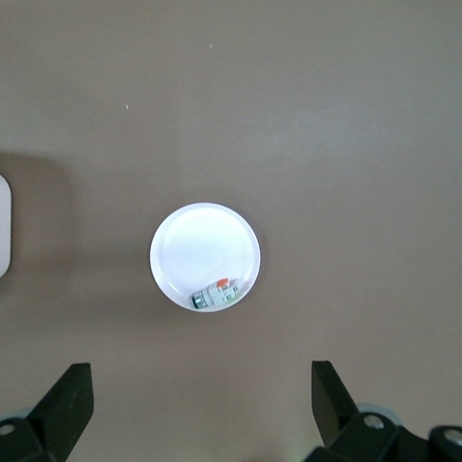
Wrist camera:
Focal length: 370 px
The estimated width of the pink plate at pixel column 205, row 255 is 19 cm.
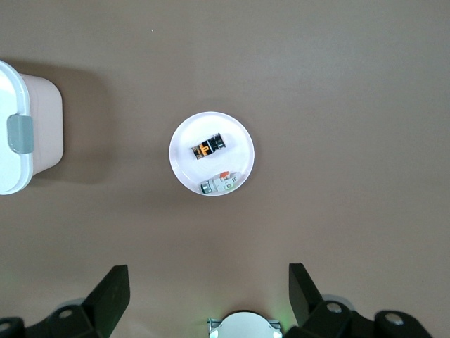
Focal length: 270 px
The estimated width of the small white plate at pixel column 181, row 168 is 19 cm.
